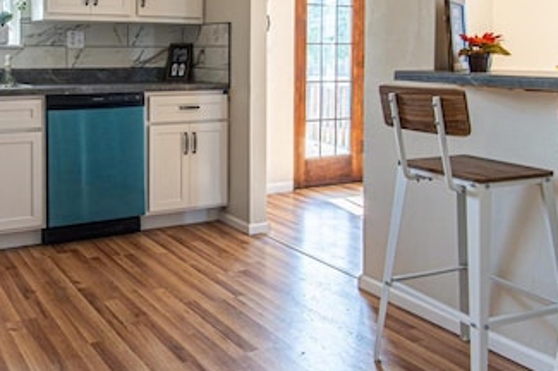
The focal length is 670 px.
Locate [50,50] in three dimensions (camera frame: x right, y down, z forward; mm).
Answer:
(-1530, -903, 4321)

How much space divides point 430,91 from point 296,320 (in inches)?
45.5

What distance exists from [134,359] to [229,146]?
2.21 meters

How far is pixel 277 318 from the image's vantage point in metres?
3.00

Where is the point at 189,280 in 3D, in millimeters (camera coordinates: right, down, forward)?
(-457, 482, 3425)

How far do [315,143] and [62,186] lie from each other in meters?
2.69

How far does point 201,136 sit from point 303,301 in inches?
62.4

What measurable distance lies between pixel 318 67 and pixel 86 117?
8.49 ft

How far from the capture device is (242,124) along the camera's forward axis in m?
4.37

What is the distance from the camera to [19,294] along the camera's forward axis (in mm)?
3102

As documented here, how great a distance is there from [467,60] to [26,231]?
259 centimetres

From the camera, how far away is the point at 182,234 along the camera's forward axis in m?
4.29

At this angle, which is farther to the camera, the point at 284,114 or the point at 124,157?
the point at 284,114

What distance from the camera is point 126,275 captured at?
136 inches

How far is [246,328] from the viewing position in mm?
2870

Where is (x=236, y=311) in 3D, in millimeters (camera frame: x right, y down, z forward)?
(-198, 560, 3049)

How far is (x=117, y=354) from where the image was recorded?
100 inches

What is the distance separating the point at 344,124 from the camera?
621 centimetres

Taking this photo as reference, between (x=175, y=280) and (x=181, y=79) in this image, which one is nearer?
(x=175, y=280)

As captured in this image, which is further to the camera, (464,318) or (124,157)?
(124,157)

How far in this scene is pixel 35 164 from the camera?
3767 mm

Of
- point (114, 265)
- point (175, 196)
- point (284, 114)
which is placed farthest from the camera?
point (284, 114)

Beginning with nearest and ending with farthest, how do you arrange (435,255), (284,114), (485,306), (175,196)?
1. (485,306)
2. (435,255)
3. (175,196)
4. (284,114)
